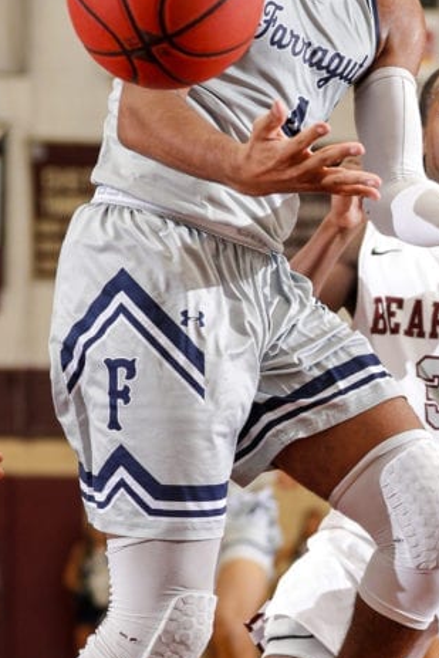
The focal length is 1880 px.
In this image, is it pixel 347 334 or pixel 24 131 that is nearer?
pixel 347 334

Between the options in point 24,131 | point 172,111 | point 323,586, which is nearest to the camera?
point 172,111

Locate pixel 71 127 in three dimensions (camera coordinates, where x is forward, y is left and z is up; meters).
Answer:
(15.48, 1.21, 1.65)

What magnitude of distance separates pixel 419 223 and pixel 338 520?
1161 mm

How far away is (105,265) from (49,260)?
484 inches

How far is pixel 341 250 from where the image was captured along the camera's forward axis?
4295 mm

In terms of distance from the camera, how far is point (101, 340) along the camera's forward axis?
3.36 meters

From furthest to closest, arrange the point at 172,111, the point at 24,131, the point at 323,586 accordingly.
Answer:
the point at 24,131
the point at 323,586
the point at 172,111

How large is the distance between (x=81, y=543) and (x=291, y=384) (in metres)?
12.0

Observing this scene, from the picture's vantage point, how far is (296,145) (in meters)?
2.97

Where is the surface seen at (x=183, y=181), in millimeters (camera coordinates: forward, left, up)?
(3430, 64, 268)

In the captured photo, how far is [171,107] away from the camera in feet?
10.8

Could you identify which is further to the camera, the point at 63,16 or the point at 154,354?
the point at 63,16

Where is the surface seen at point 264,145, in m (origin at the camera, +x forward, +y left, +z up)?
(3.01, -0.07, 0.29)

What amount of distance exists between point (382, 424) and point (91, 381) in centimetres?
55

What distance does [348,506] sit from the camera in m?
3.49

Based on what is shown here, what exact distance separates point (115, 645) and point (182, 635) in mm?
119

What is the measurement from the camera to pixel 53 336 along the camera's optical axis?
136 inches

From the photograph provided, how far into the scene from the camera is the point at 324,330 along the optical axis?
3.58 metres

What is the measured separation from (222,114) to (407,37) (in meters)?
0.55

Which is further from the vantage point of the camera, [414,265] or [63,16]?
[63,16]

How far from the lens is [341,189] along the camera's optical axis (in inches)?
119

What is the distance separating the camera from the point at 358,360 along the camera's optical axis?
140 inches
